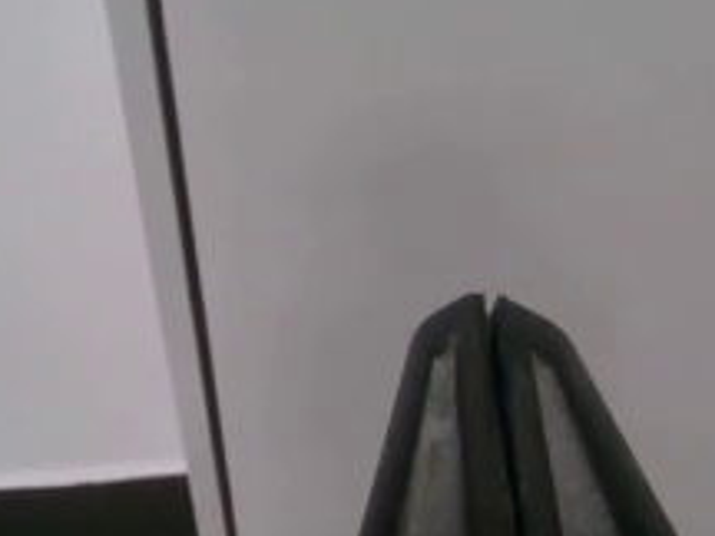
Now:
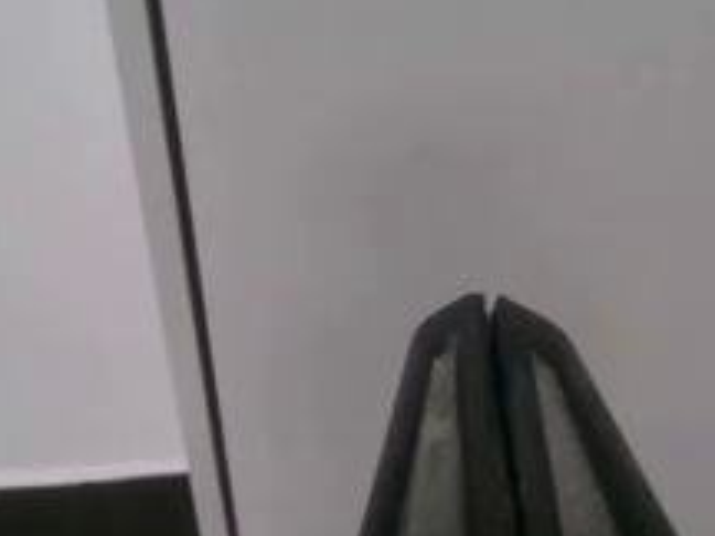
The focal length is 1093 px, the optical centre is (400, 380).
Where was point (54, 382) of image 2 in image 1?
[53, 382]
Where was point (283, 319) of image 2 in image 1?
[283, 323]
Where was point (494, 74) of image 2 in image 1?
[499, 77]
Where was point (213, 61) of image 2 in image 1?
[214, 63]
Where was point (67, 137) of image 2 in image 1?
[67, 137]
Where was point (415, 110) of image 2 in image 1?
[418, 114]
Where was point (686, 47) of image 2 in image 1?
[693, 51]
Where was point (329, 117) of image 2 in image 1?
[331, 120]
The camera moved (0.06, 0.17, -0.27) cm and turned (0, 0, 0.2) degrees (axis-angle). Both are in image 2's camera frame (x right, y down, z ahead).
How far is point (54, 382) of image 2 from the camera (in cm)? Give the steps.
Match in image 1: (53, 382)
Lens distortion: small
Corrected for the turn = (53, 382) rotated by (0, 0, -0.2) degrees = (53, 383)
Shift in x = 53 - 54 = -1 px, too small to triangulate
Depth by eye ≈ 67.3 cm
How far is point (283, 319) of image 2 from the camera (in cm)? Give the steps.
Match in image 1: (283, 323)
Lens distortion: small
Corrected for the turn = (283, 323) rotated by (0, 0, -0.2) degrees = (283, 323)
Shift in y = 323 - 319 = 4 px, too small to triangulate
Depth by eye ≈ 30.0 cm
